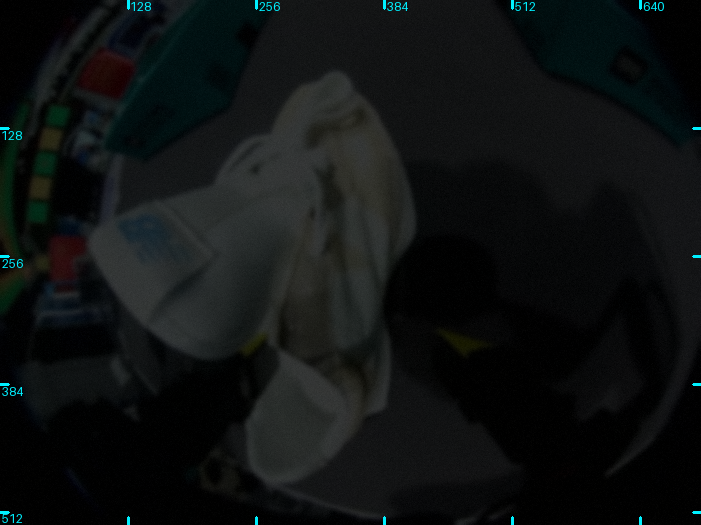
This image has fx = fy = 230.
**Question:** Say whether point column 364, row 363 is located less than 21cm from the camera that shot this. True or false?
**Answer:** true

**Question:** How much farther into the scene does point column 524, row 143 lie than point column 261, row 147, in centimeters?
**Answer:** 4.1cm

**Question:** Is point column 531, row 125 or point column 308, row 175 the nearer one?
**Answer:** point column 308, row 175

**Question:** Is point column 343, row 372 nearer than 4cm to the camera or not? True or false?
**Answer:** false

